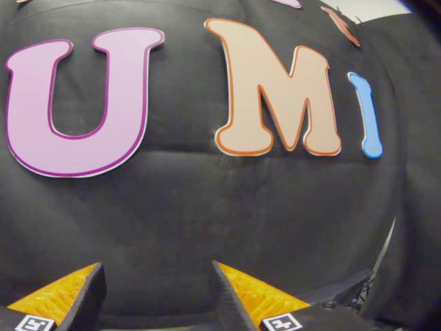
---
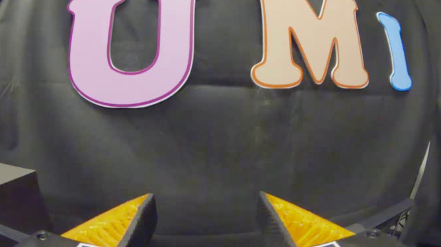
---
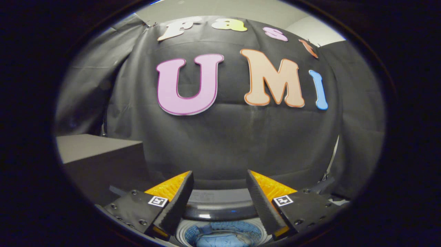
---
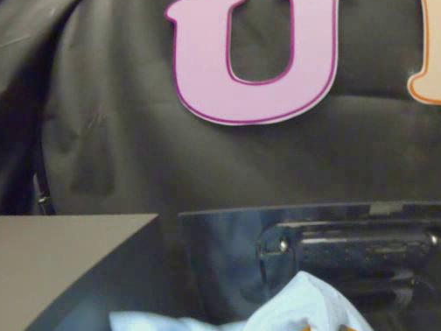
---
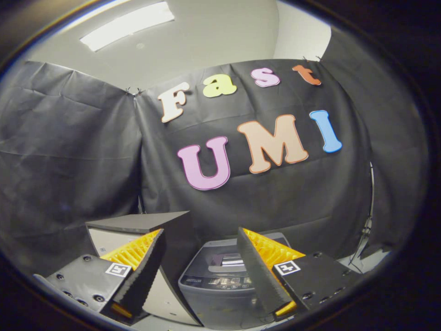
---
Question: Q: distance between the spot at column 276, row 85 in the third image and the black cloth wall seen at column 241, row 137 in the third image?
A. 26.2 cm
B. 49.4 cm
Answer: A. 26.2 cm

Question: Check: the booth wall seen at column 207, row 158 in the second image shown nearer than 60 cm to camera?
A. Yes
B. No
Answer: A. Yes

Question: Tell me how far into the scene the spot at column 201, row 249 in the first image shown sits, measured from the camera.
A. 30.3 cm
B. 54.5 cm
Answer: A. 30.3 cm

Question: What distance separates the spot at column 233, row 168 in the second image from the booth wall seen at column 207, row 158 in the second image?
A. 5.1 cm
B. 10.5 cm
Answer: A. 5.1 cm

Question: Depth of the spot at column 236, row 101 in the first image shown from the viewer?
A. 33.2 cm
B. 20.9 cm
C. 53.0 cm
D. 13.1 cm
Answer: A. 33.2 cm

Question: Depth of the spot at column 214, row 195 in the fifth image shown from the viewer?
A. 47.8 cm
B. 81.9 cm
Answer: B. 81.9 cm

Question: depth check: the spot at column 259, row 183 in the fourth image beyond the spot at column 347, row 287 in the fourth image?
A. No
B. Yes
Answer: B. Yes

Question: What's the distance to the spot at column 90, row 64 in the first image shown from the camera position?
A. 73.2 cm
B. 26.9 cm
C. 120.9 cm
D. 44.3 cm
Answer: B. 26.9 cm

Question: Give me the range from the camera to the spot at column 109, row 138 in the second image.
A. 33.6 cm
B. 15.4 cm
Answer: A. 33.6 cm

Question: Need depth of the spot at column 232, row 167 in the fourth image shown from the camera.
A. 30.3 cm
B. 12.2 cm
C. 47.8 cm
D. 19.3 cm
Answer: C. 47.8 cm

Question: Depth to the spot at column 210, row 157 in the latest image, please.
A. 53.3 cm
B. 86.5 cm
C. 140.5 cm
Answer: B. 86.5 cm

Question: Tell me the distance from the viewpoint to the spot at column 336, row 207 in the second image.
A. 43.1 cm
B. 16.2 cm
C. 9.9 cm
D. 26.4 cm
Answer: A. 43.1 cm

